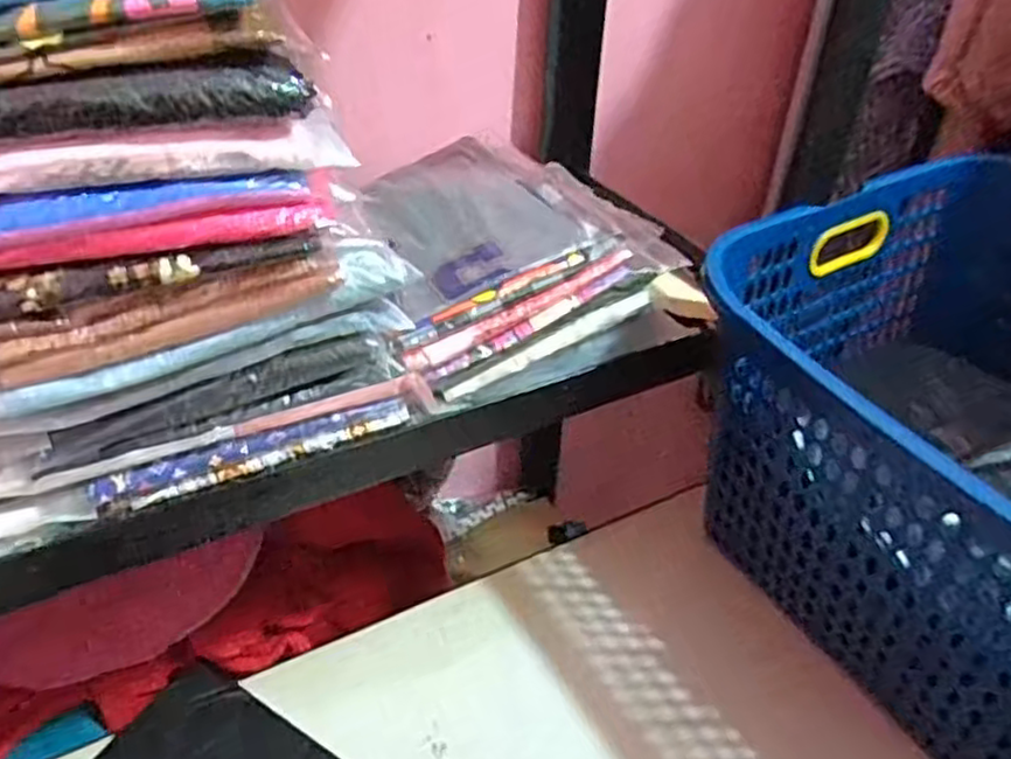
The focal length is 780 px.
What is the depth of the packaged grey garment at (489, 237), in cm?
71.4
